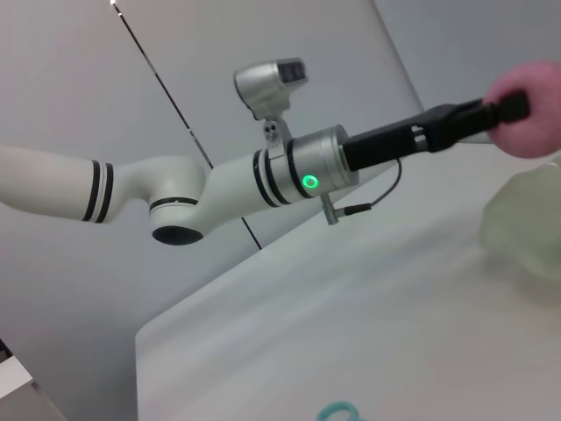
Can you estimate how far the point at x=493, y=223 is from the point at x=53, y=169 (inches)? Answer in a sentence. Between the point at x=53, y=169 and the point at x=493, y=223, the distance is 15.9 inches.
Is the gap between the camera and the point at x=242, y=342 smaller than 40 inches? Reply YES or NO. YES
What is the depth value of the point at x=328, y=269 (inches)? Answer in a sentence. Along the camera's viewing axis, the point at x=328, y=269 is 26.7 inches out.
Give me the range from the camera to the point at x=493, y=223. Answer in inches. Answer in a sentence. Measured from the camera, the point at x=493, y=223 is 18.4 inches away.
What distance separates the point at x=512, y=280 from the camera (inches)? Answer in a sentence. The point at x=512, y=280 is at a depth of 18.5 inches.
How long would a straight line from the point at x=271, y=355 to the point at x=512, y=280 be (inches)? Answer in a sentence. The segment joining the point at x=271, y=355 and the point at x=512, y=280 has a length of 9.8 inches.
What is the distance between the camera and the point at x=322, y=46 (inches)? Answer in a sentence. The range from the camera to the point at x=322, y=46 is 33.6 inches.
